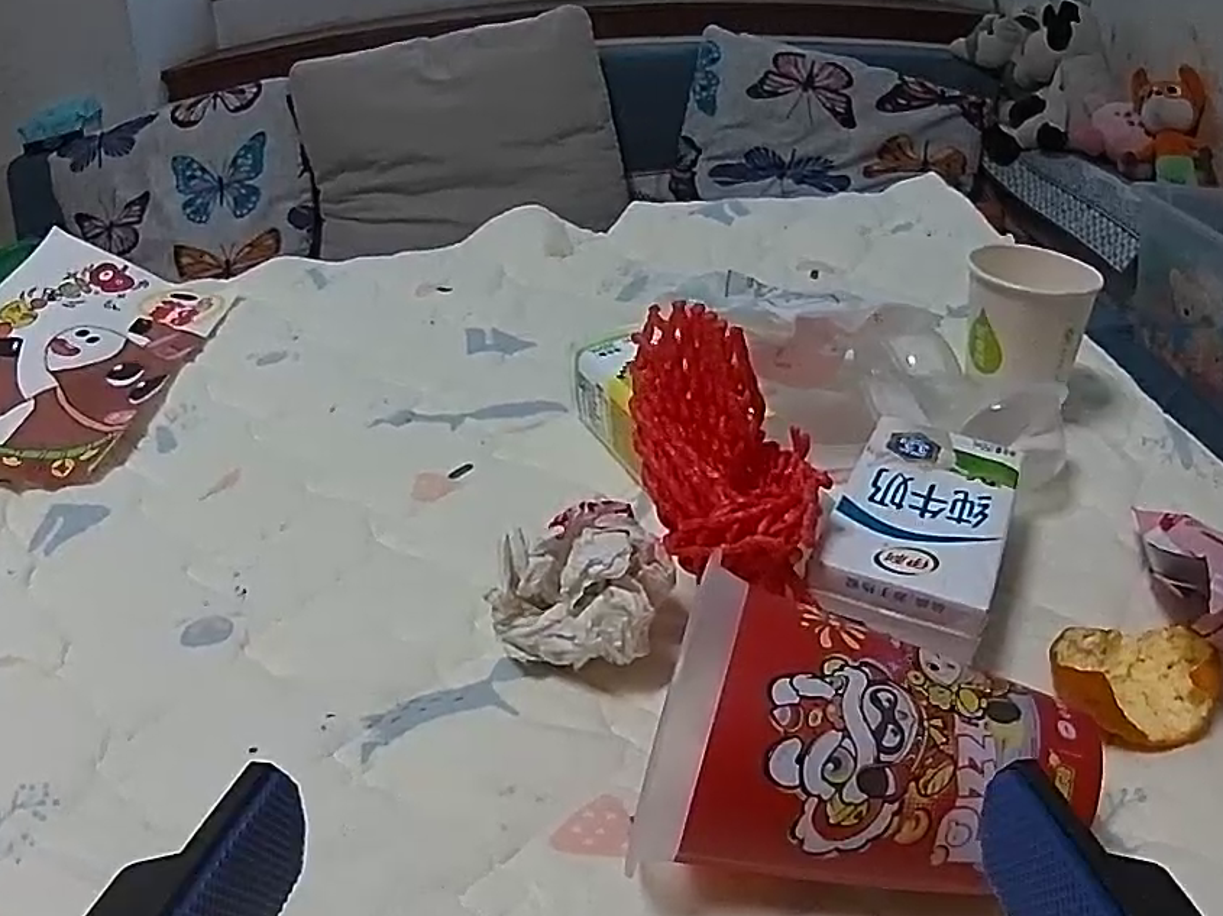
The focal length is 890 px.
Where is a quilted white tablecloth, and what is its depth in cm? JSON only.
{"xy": [87, 641], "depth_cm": 33.4}
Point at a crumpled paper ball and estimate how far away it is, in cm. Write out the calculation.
Position in the image: (579, 585)
Endpoints: (561, 667), (606, 499)
Size in pixels = √((606 - 561)² + (667 - 499)²) = 174 px
Real size ≈ 6.1 cm
Distance = focal length · real size / size in pixels = 890 · 6.1 / 174 = 31.2 cm
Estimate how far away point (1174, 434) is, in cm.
41.9
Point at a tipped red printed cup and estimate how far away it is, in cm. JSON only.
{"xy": [854, 756], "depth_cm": 19.8}
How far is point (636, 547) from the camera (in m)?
0.302
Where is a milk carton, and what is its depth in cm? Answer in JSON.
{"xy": [911, 539], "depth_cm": 29.8}
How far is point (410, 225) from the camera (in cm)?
157.0
